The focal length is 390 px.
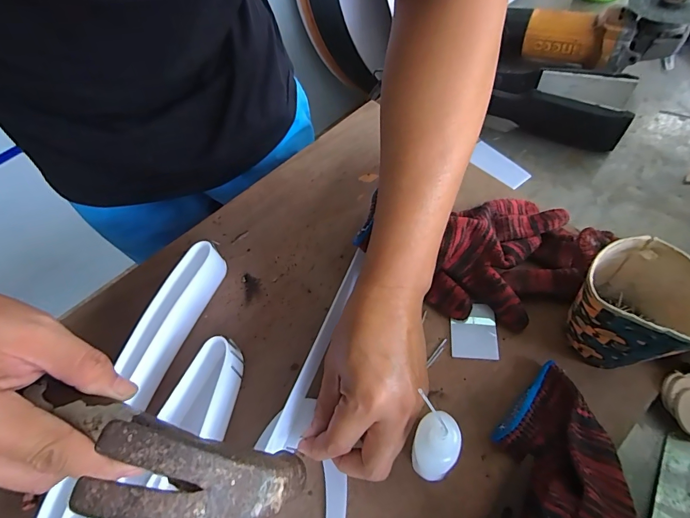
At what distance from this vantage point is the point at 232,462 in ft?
0.56

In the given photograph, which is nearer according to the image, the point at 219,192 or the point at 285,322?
the point at 285,322

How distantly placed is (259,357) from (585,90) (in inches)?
18.34

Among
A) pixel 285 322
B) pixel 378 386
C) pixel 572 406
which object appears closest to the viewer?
pixel 378 386

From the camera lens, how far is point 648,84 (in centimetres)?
48.1

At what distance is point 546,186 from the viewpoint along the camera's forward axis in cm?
43.0

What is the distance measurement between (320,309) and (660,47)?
486 millimetres

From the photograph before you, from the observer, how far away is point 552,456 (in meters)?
0.27

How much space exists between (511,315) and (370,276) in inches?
5.24

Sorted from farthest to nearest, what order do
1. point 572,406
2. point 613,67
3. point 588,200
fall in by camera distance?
point 613,67 → point 588,200 → point 572,406

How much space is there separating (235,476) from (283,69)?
46.9 centimetres

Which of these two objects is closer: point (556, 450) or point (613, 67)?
point (556, 450)

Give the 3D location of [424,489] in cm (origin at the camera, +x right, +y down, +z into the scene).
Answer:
(5.9, 17.1, 29.0)

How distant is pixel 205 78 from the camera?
1.343 ft

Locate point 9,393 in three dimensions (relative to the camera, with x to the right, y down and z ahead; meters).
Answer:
(-0.171, 0.068, 0.201)

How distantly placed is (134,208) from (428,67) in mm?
441

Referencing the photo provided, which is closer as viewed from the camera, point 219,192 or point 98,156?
point 98,156

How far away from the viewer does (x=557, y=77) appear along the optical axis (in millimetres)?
442

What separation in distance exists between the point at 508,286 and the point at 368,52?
3.510ft

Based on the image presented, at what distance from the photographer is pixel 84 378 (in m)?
0.23

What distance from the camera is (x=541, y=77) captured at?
0.45 m

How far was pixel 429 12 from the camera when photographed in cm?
25.3

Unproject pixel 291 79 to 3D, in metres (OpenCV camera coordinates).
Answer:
(-0.071, -0.239, 0.504)
